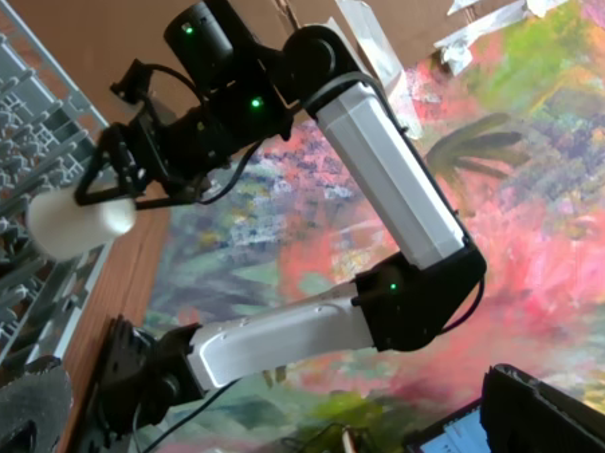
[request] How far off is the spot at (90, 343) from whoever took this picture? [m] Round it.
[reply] 0.57
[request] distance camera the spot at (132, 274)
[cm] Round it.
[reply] 74
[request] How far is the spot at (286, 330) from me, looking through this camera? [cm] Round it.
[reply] 44
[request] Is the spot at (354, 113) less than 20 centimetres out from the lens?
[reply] no
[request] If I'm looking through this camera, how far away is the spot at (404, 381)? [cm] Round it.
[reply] 151
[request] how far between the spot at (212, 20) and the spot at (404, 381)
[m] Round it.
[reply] 1.41
